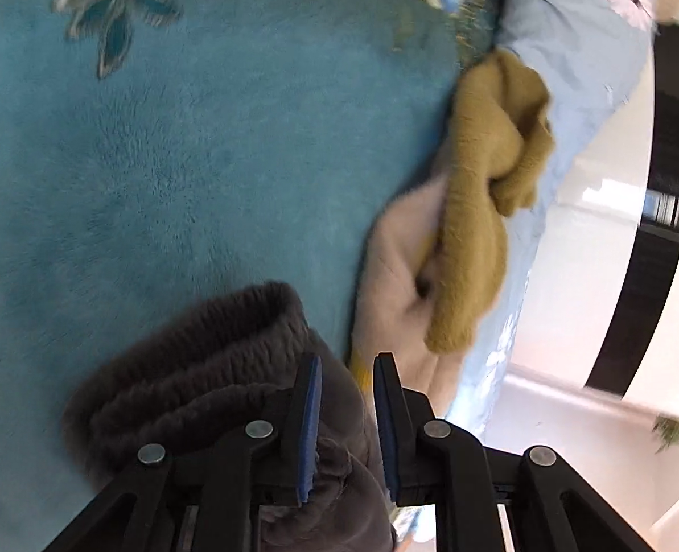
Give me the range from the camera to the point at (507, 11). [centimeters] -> 41.6
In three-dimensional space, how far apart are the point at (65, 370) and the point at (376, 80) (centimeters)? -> 23.1
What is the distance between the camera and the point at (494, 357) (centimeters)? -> 74.0
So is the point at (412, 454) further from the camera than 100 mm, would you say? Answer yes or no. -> No.
